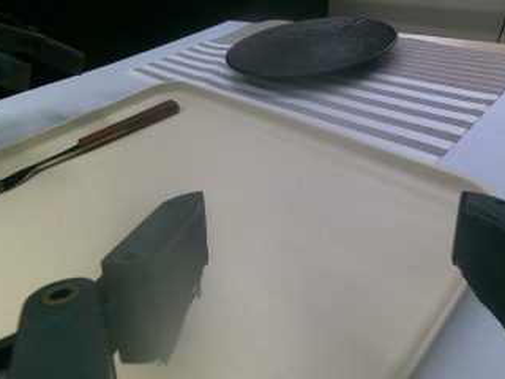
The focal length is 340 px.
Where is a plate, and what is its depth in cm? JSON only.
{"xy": [313, 43], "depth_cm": 45.4}
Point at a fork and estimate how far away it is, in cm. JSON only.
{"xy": [84, 149], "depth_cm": 30.9}
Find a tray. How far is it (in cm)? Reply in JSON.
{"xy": [297, 206], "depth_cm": 21.8}
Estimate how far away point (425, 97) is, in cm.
31.5
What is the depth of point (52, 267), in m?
0.20
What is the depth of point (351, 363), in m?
0.14
